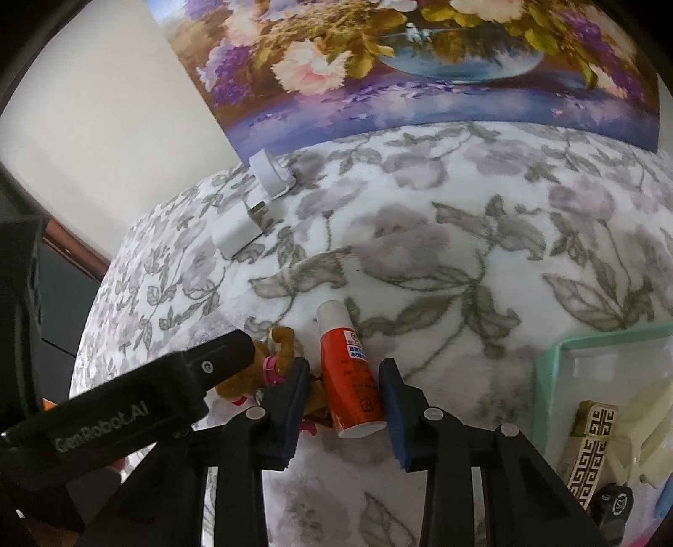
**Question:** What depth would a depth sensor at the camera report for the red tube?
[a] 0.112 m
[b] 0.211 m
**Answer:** a

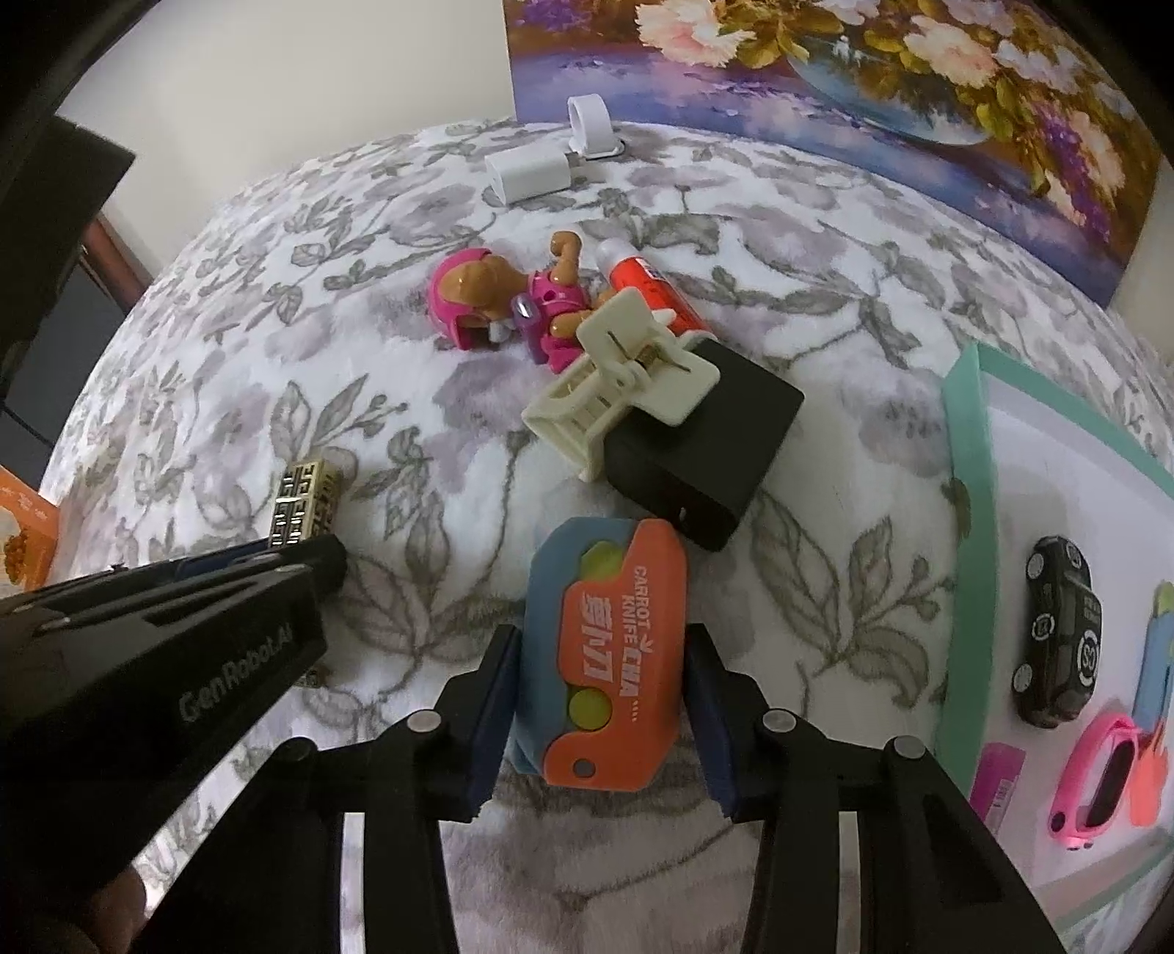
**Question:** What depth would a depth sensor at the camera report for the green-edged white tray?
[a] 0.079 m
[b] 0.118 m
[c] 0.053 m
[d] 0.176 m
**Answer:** b

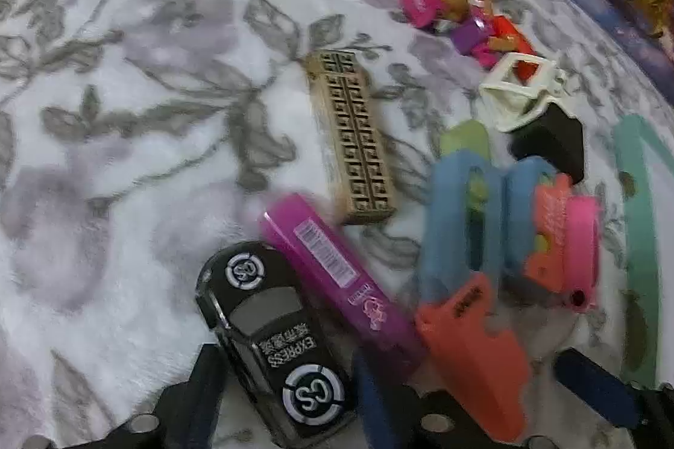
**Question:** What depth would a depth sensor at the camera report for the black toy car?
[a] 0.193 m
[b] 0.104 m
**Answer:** b

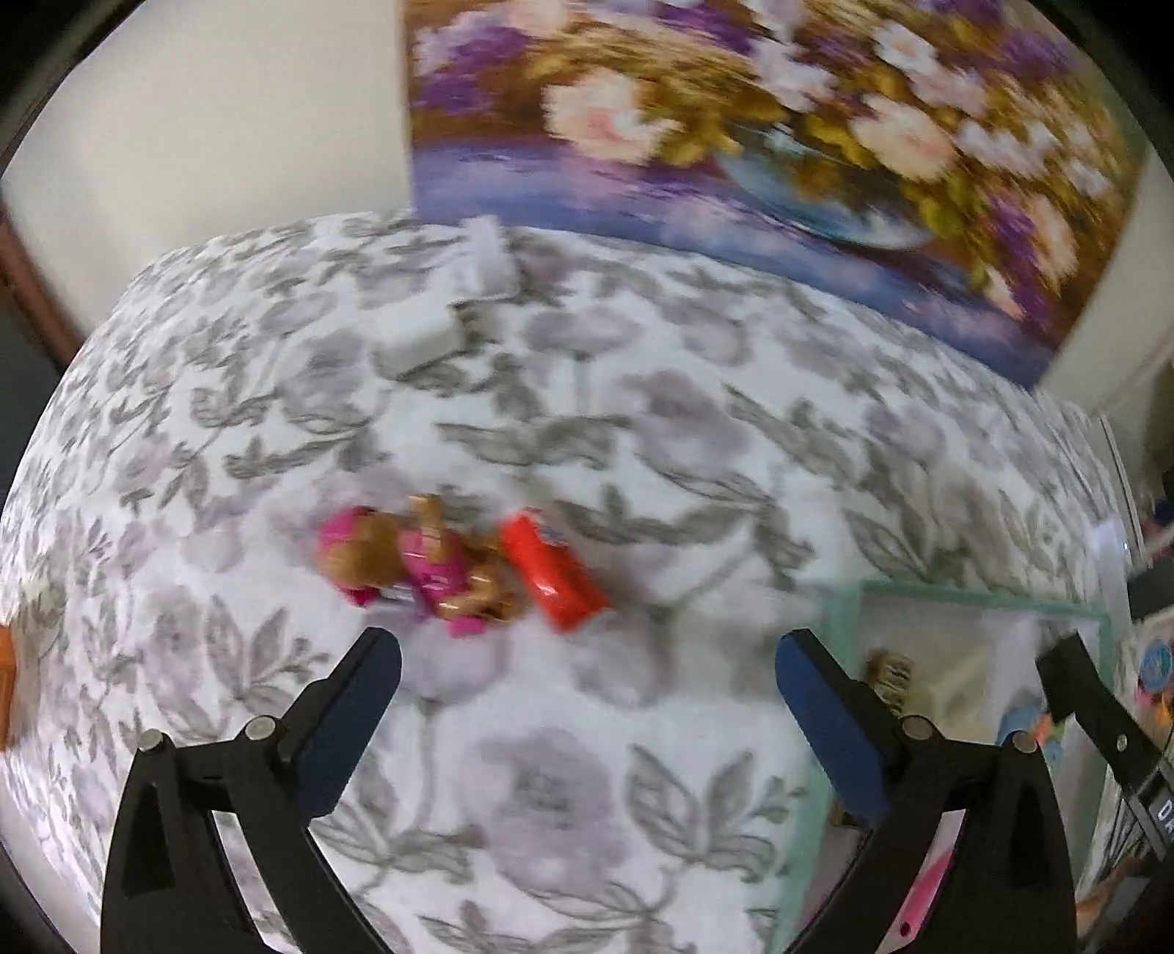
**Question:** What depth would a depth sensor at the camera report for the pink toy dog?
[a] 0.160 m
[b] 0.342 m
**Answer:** a

